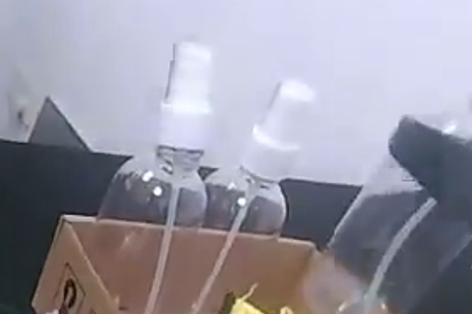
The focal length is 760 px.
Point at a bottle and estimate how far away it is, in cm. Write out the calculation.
Location: (157, 188)
Endpoints: (119, 168), (206, 208)
Size in pixels = sqrt((206 - 119)^2 + (208 - 168)^2) = 96 px
Physical size: about 4.1 cm
Depth = focal length * physical size / size in pixels = 760 * 4.1 / 96 = 32.5 cm
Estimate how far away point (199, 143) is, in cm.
30.8
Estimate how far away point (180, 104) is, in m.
0.300
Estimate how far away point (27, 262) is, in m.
0.398
